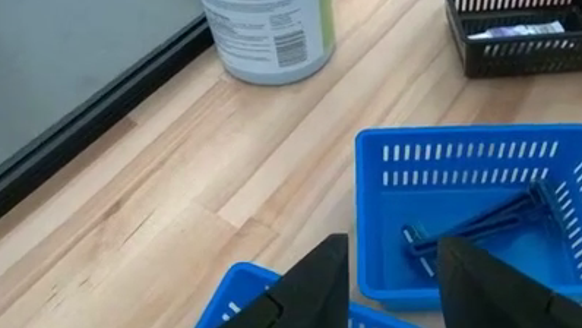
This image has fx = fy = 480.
Prompt: Depth check: which is nearer the camera, the blue razor @ (492, 220) or the spot at pixel (230, 278)? Tell me briefly.
Response: The spot at pixel (230, 278) is closer to the camera.

Prompt: At what distance from the camera does the spot at pixel (154, 293) appear? Tell me briefly.
Response: The spot at pixel (154, 293) sits about 32.3 centimeters away.

Prompt: For the spot at pixel (407, 276) and the spot at pixel (242, 85), whose distance to the camera is larger? Tell me briefly.
Response: The spot at pixel (242, 85) is the farther one.

Prompt: What is the direct line distance between the blue razor @ (492, 220) and the spot at pixel (230, 278)? Tell me briefly.
Response: approx 17.7 centimeters

Prompt: Can you tell how far the spot at pixel (454, 287) is from the camera? Tell me briefly.
Response: Close to 8.8 centimeters.

Prompt: What distance is the spot at pixel (0, 211) from the camera at? Tell me briefly.
Response: Estimated at 37.6 centimeters.

